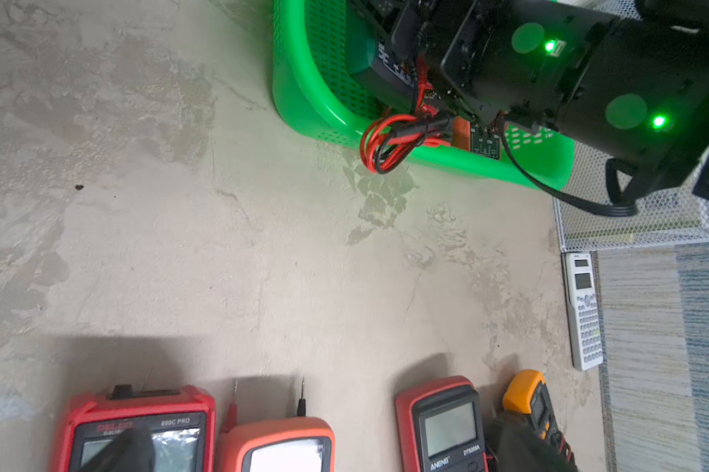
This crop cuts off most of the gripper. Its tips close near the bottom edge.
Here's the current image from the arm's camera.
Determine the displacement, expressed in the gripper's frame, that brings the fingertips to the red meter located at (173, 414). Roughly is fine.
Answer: The gripper should go 9 cm left, 9 cm down and 8 cm forward.
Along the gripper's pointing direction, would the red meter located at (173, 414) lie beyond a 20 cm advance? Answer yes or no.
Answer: no
